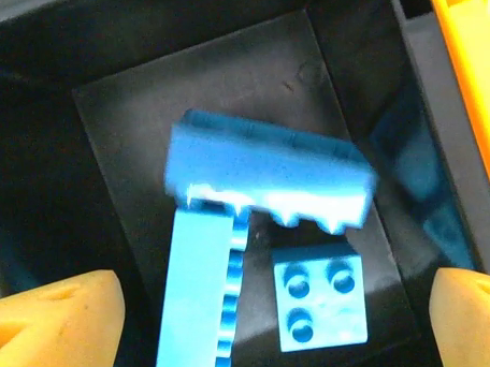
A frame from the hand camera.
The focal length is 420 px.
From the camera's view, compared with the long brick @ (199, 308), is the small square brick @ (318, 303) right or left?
right
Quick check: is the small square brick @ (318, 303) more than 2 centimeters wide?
yes
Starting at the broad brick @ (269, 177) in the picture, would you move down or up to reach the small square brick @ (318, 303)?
down
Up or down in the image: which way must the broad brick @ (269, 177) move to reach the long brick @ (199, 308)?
down
